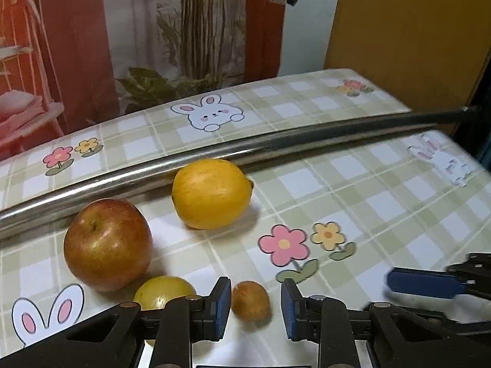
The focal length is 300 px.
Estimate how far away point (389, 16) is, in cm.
40.4
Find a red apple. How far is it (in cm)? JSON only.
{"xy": [108, 244], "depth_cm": 16.9}
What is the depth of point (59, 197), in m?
0.220
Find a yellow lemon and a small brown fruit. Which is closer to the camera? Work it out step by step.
Yellow lemon: at (213, 192), depth ≈ 21.2 cm
Small brown fruit: at (250, 300), depth ≈ 18.5 cm
Comparison: 18.5 < 21.2
Closer: small brown fruit
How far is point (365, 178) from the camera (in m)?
0.301
